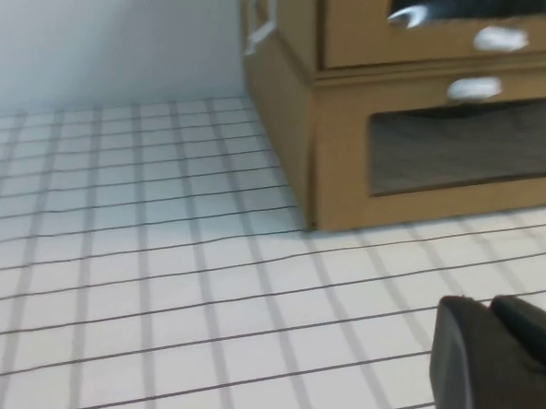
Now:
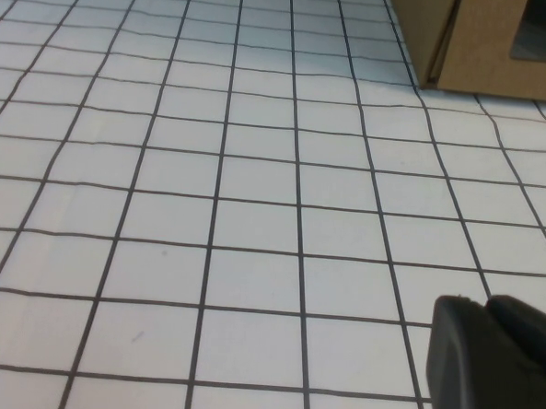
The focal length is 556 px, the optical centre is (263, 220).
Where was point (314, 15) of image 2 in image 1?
[206, 175]
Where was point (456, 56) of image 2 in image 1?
[328, 205]
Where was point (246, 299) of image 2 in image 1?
out of view
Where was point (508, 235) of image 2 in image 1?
[400, 367]
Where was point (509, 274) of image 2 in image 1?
[406, 408]
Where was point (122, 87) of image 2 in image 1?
[44, 301]
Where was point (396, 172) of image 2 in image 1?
[299, 327]
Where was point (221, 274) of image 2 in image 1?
out of view
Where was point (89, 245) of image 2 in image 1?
out of view
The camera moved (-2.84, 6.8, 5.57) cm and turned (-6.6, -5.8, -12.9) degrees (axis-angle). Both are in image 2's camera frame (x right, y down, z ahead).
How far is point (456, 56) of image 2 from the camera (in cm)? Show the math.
Match in image 1: (328, 205)
Lens distortion: small
With the camera's turn undone = (328, 205) rotated by (6.6, 5.8, 12.9) degrees = (395, 162)
Shift in y = 162 - 56 = 106 px
Pixels from centre = 162 - 220 = -58 px
Depth = (focal length · move down - pixels from centre · move ahead) / shift = (556 · 6.8 - (-58) · 5.57) / 106 = (3780.8 - (-323.06)) / 106 = 4103.86 / 106 = 38.7 cm
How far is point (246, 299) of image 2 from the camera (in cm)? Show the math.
Match in image 1: out of view, so can't triangulate
Depth by eye ≈ 26.0 cm
